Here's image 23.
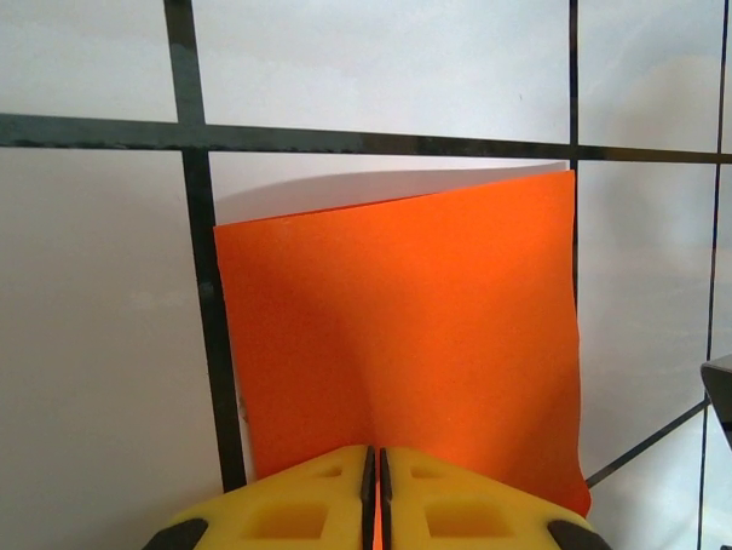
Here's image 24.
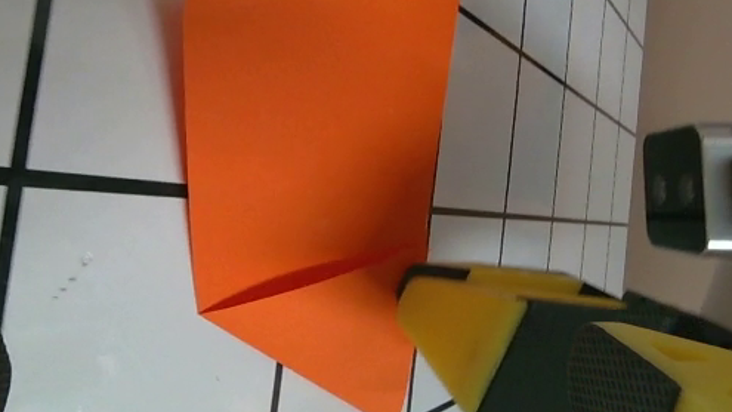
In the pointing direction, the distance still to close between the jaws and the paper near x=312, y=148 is 0.09 metres.
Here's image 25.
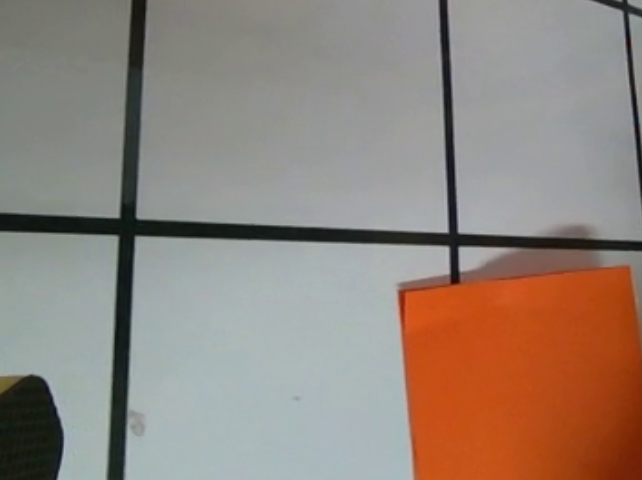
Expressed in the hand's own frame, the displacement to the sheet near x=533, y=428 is 0.04 metres to the right, 0.11 metres down and 0.09 metres forward.
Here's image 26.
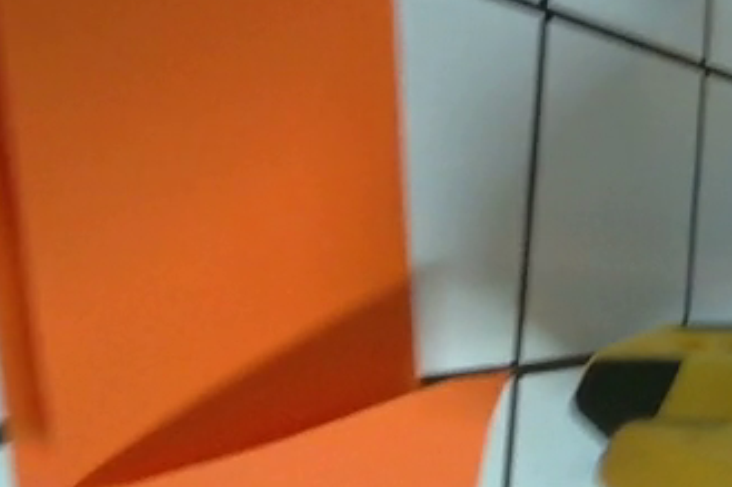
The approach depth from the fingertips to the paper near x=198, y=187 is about 0.08 metres.
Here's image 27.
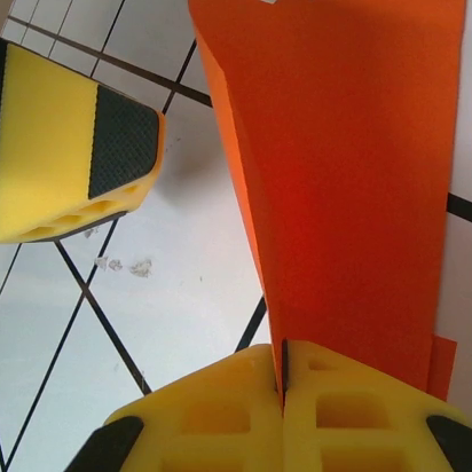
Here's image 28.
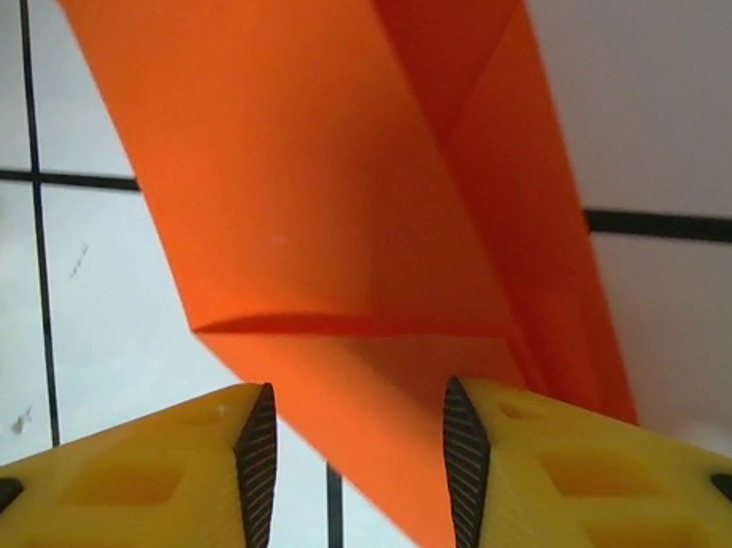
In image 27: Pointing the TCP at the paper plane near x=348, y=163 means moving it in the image up.
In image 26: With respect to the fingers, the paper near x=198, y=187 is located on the left.
